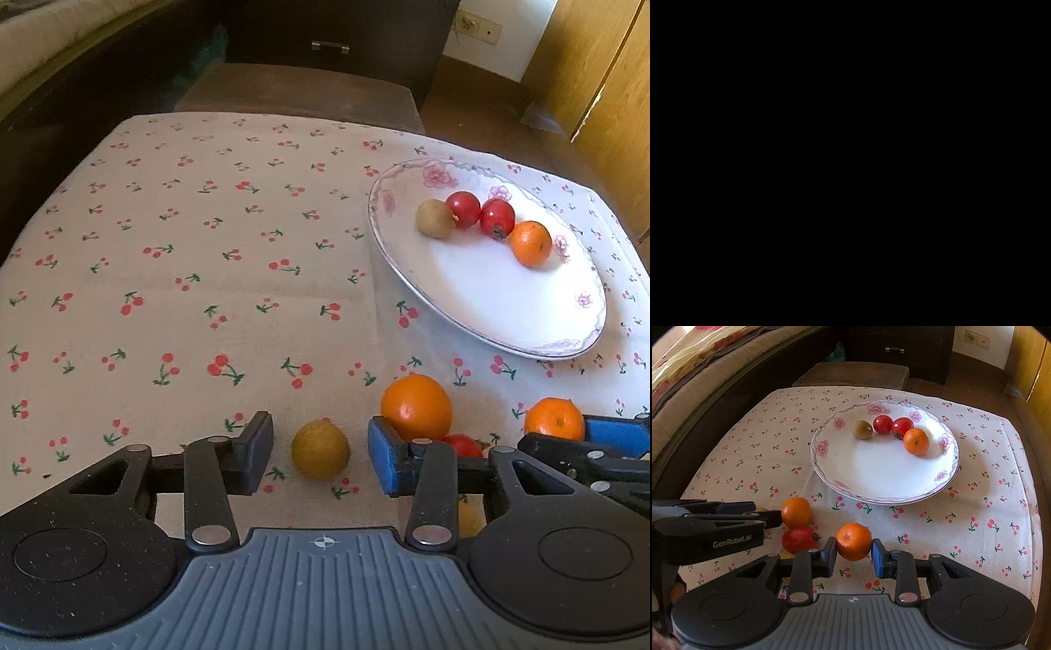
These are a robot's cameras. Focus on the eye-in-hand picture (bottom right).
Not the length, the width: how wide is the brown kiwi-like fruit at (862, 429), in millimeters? 27 mm
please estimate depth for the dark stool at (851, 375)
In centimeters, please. 38.6 cm
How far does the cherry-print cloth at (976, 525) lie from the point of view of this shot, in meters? 0.182 m
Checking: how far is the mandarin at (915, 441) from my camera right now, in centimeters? 21.2 cm
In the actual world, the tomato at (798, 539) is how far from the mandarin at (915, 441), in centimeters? 17.6 cm
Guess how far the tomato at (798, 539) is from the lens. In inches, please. 6.9 in
